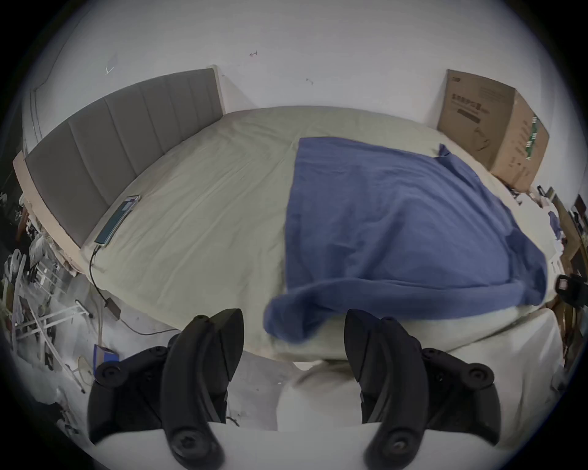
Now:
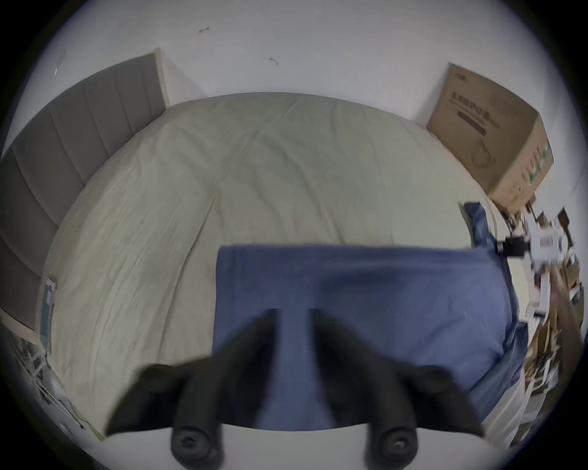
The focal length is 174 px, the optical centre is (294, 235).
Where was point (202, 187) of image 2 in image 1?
[283, 143]
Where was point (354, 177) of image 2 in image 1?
[371, 143]
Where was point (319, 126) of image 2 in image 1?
[348, 123]
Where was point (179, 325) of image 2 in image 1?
[279, 182]
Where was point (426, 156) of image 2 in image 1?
[427, 142]
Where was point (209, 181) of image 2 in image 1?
[286, 141]
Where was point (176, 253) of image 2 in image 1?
[274, 161]
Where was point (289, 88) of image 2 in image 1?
[322, 102]
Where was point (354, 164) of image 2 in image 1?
[371, 139]
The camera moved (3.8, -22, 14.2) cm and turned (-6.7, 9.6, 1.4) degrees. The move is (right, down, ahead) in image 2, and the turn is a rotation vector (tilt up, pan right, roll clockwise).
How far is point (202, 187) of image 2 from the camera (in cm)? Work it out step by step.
Match in image 1: (283, 143)
Lens distortion: too large to triangulate
Estimated depth ~ 24.2 cm
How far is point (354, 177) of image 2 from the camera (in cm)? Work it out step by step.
Match in image 1: (371, 143)
Lens distortion: too large to triangulate
Estimated depth ~ 28.7 cm
